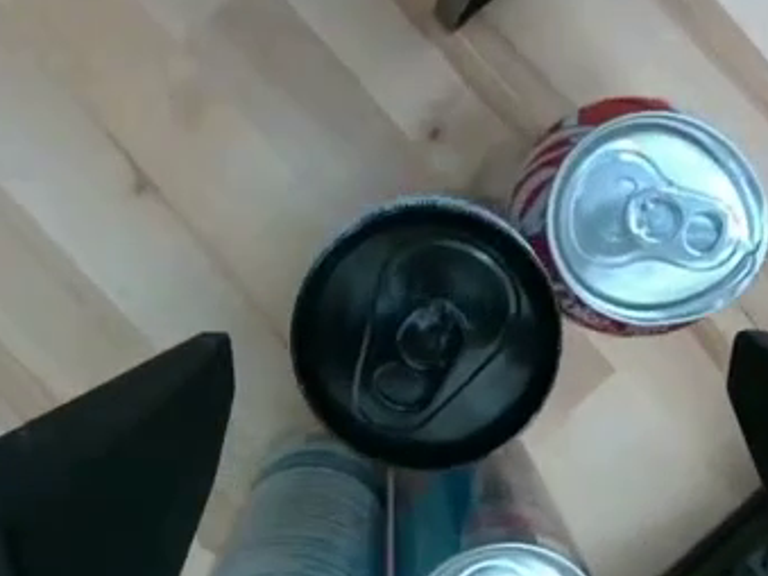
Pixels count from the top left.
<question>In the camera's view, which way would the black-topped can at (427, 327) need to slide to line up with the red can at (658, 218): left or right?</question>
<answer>right</answer>
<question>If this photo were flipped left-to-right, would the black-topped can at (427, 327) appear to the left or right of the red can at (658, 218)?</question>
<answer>right</answer>
